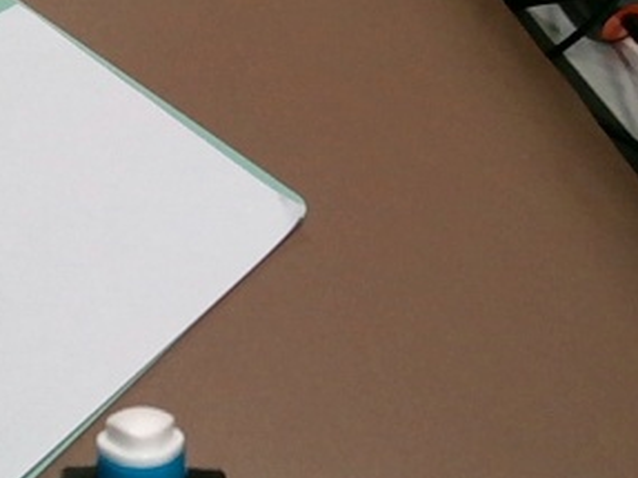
* **the point at x=212, y=305 or the point at x=472, y=101 nearer camera:** The point at x=212, y=305
* **true distance the point at x=361, y=419 to the point at x=212, y=305:** 7.8 cm
* **est. distance the point at x=472, y=101 to the point at x=103, y=183:** 20.3 cm
* **camera range to the point at x=16, y=287:** 35.9 cm
* **the point at x=143, y=194 depth value:** 40.0 cm
* **distance camera to the point at x=103, y=183:** 40.0 cm
* **the point at x=421, y=410 range from camera:** 36.3 cm
* **depth to the point at x=361, y=419:** 35.6 cm
